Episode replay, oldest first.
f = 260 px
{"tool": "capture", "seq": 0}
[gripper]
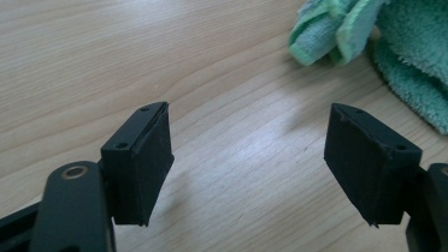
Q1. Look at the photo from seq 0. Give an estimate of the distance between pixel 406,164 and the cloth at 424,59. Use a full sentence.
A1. The direct distance between pixel 406,164 and the cloth at 424,59 works out to 11.2 cm.

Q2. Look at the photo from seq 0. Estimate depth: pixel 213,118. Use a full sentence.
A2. The distance between the lens and pixel 213,118 is 14.8 cm.

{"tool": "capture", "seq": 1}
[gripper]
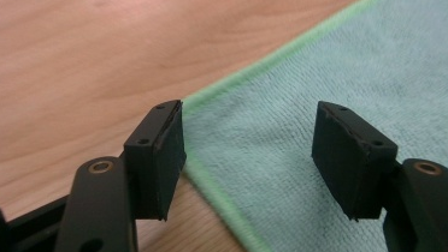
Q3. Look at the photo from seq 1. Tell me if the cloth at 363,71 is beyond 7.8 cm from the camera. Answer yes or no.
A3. Yes.

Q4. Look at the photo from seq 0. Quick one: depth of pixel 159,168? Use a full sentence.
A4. The z-distance from the camera to pixel 159,168 is 9.6 cm.

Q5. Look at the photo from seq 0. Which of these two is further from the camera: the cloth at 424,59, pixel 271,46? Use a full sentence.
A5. Between the cloth at 424,59 and pixel 271,46, the one lying at greater depth is pixel 271,46.

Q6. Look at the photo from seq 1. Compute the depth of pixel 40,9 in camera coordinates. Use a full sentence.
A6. The camera is separated from pixel 40,9 by 14.4 cm.

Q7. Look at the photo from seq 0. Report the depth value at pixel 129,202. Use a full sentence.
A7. Measured from the camera, pixel 129,202 is 7.8 cm away.

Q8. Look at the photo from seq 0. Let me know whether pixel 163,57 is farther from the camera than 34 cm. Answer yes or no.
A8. No.

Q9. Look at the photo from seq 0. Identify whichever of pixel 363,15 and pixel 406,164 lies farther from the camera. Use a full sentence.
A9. Between pixel 363,15 and pixel 406,164, the greater distance from the camera belongs to pixel 363,15.

